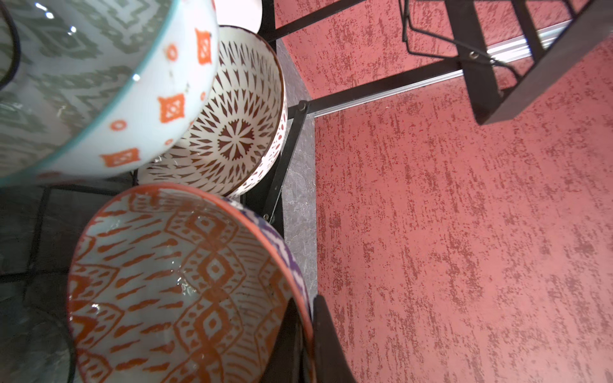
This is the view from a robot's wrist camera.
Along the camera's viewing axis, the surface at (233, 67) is 0.161 meters out.
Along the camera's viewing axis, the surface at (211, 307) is 0.134 meters out.
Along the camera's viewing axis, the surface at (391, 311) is 0.454 meters out.
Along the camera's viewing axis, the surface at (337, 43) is 0.498 meters out.
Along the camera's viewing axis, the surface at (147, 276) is 0.122 meters out.
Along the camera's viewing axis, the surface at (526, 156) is 0.445 meters out.
